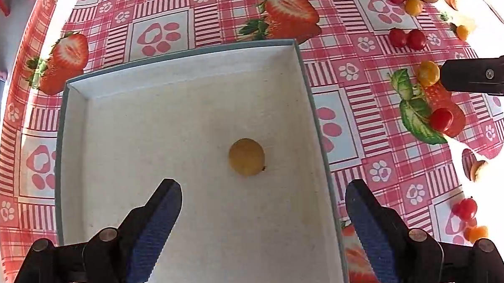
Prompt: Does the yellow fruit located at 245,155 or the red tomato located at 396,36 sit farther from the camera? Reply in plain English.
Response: the red tomato

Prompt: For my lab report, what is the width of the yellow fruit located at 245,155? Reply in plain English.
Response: 2.5 cm or so.

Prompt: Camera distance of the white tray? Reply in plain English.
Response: Close to 16.3 cm.

